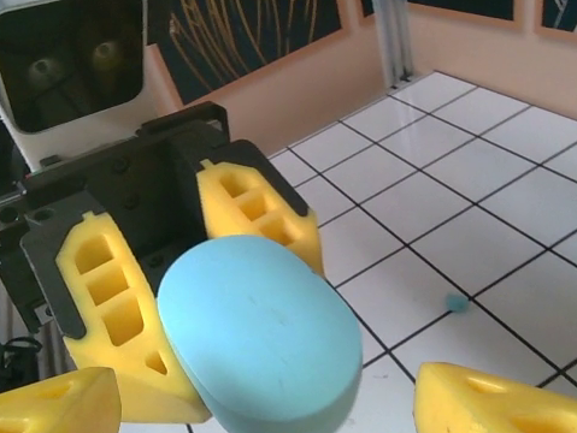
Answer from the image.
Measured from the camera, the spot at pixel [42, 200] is 15.2 cm away.
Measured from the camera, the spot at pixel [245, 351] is 10.4 cm away.
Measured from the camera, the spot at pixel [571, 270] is 47.8 cm away.
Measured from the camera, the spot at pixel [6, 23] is 10.5 cm away.
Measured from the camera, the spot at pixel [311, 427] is 10.0 cm away.
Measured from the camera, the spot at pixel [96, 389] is 8.0 cm away.
